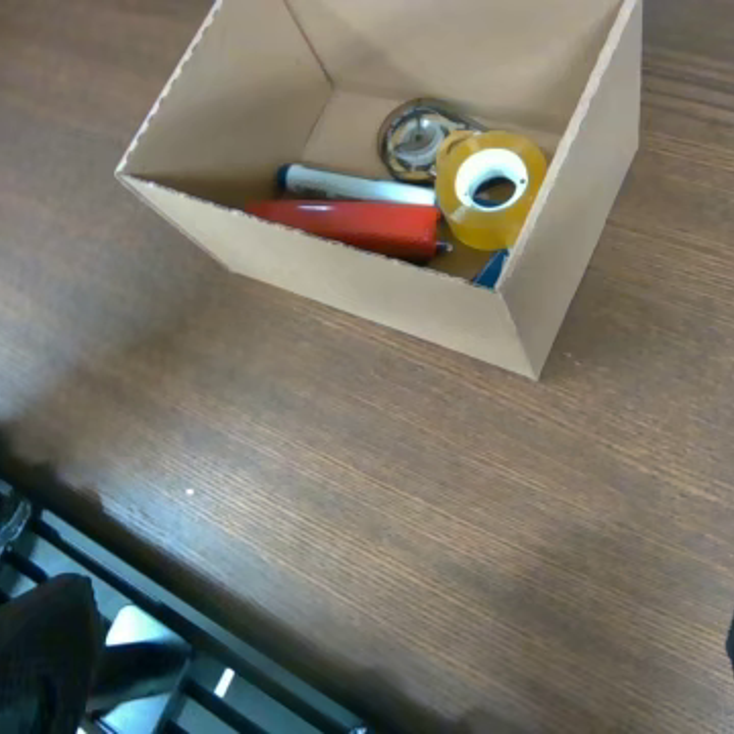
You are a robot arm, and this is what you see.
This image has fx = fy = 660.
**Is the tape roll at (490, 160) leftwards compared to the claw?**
nope

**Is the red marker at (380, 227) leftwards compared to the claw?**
yep

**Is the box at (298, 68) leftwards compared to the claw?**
yep

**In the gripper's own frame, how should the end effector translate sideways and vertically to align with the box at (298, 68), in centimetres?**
left: 7 cm and up: 7 cm

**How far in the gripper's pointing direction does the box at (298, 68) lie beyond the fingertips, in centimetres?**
33 cm

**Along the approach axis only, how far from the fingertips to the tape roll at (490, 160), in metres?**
0.26 m

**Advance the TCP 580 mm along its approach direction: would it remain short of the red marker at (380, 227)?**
nope

